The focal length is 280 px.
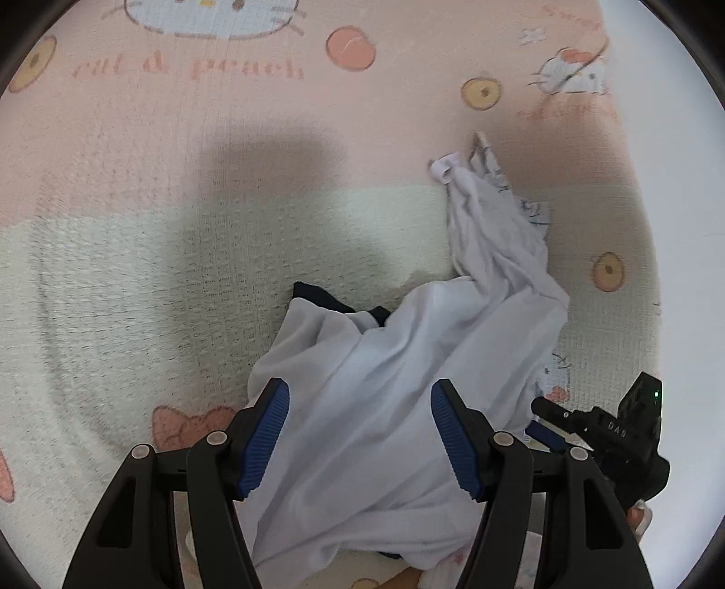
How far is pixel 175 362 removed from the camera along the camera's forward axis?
11.4cm

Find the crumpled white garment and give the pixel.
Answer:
[385,385]

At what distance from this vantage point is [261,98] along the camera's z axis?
0.150m

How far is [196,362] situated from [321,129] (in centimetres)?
17.9

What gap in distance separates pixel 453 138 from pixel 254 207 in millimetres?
285

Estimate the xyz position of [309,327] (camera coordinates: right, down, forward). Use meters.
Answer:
(-0.028, 0.010, 0.157)

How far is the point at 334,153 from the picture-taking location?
182 millimetres

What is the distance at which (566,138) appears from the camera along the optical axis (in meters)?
0.293

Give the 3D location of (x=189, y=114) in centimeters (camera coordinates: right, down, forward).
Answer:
(-10.8, -12.4, 12.1)

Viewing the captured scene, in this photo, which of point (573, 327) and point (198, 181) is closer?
point (198, 181)

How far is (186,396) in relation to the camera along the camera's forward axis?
115 millimetres

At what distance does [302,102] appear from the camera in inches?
6.62

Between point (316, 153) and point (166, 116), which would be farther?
point (316, 153)

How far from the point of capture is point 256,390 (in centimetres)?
13.6

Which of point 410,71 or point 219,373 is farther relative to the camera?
point 410,71

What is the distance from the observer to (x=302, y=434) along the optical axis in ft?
0.481

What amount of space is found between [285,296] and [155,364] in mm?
82

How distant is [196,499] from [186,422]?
3.27 inches
